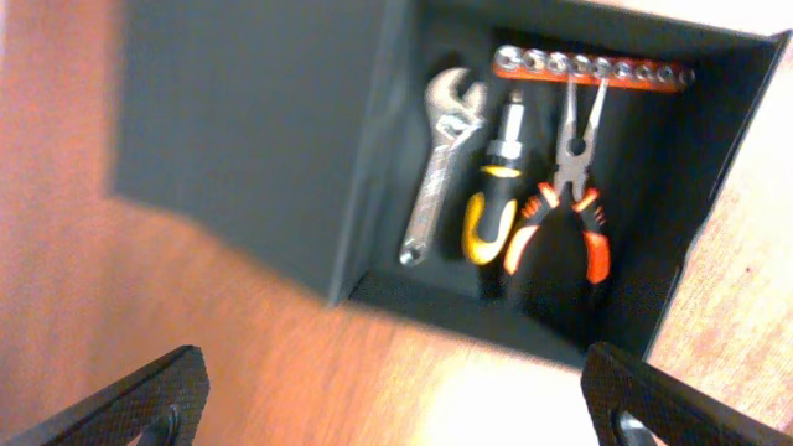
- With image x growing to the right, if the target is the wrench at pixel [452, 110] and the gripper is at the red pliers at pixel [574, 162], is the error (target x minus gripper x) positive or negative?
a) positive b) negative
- b)
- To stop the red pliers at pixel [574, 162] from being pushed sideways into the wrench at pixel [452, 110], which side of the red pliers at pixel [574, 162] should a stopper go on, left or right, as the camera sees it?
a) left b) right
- a)
